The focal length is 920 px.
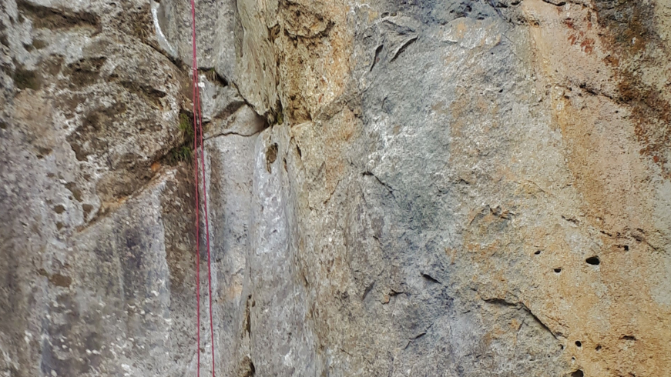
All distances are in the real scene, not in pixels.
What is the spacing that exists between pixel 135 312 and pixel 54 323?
637mm

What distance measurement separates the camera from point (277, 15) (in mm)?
6856

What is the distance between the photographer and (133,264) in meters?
7.13

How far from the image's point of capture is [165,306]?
711 centimetres

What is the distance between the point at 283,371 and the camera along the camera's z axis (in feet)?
21.4

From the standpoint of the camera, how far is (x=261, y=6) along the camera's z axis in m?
7.19

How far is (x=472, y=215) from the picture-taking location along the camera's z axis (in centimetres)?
536

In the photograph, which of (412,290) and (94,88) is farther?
(94,88)

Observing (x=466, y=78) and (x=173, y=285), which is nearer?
(x=466, y=78)

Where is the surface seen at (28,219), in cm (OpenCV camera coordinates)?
(-237, 24, 687)

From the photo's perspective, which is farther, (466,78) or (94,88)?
(94,88)

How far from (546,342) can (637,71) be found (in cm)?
164

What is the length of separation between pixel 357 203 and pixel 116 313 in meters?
2.27

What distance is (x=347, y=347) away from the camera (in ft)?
18.9

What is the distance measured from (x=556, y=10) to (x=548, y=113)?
0.68m

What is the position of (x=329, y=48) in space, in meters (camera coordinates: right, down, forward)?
(-0.05, -0.98, 6.44)

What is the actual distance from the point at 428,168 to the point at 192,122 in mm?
3008

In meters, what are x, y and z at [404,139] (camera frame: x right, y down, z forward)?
(0.42, -0.30, 5.74)

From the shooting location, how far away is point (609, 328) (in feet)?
16.2

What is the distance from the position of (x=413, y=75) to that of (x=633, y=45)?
1.26 meters

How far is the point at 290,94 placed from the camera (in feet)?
22.1
